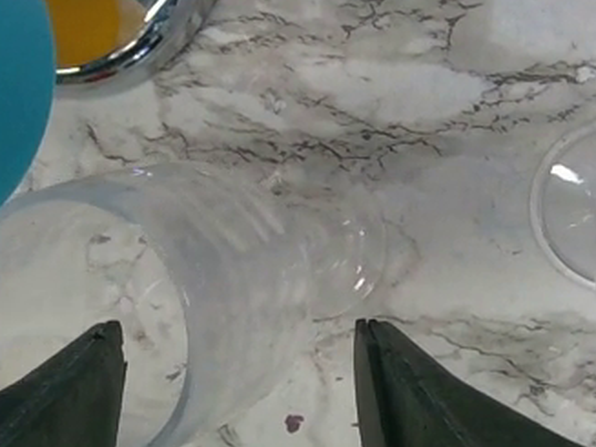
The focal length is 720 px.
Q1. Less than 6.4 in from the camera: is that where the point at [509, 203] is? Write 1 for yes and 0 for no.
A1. 0

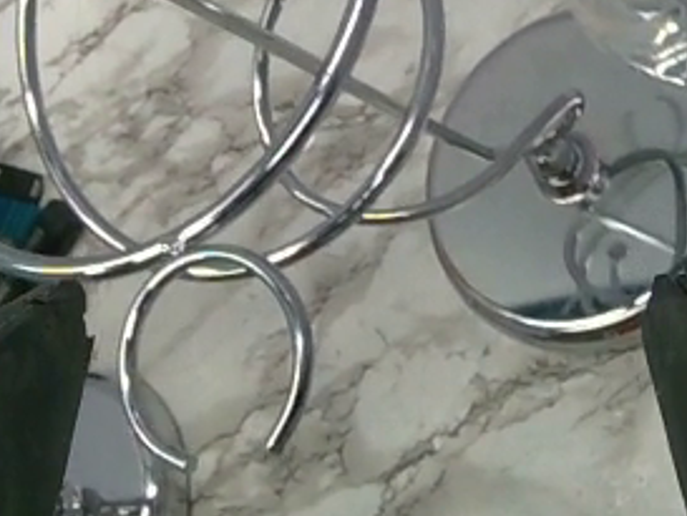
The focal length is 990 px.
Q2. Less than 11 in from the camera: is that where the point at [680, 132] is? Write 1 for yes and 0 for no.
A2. 0

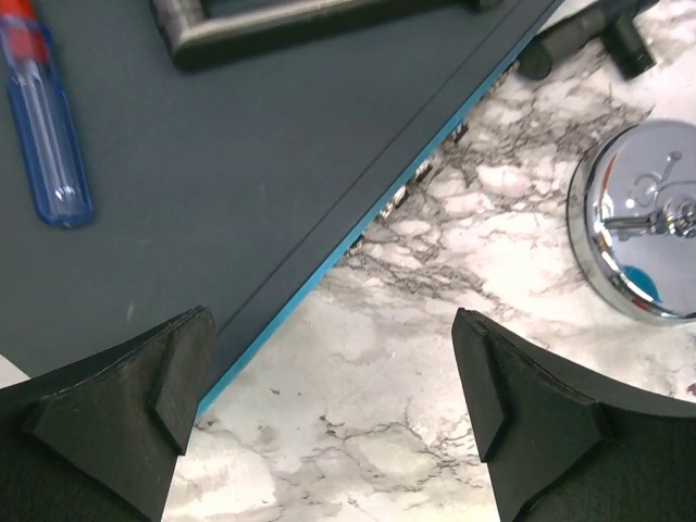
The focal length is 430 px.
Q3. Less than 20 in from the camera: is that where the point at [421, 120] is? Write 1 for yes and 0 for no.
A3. 1

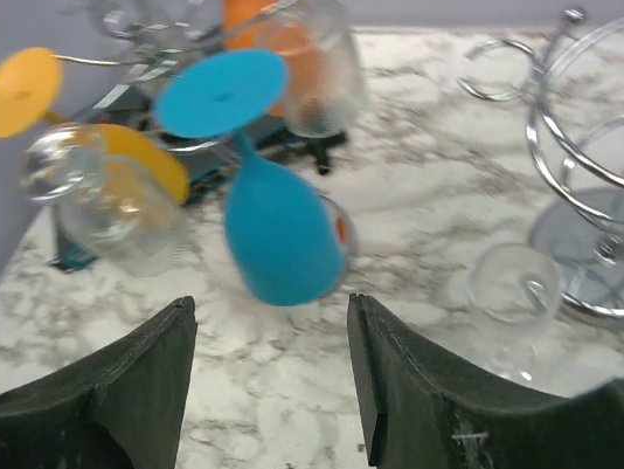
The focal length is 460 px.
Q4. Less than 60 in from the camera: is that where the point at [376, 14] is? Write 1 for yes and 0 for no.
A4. 1

